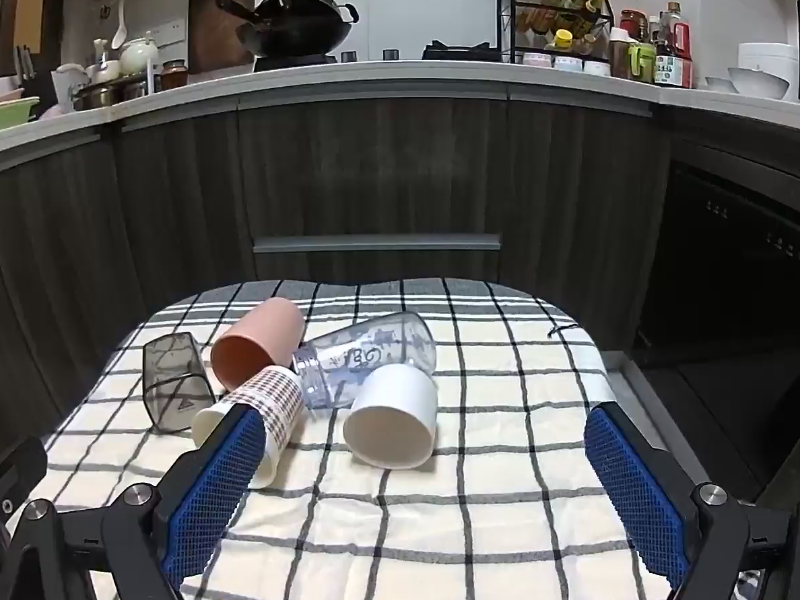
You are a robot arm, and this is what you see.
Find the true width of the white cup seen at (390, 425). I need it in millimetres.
approximately 64 mm
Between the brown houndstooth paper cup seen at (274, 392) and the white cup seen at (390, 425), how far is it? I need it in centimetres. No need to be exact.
approximately 10 cm
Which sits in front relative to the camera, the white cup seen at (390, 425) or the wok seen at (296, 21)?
the white cup
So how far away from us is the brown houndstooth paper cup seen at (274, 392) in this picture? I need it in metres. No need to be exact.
approximately 0.31 m
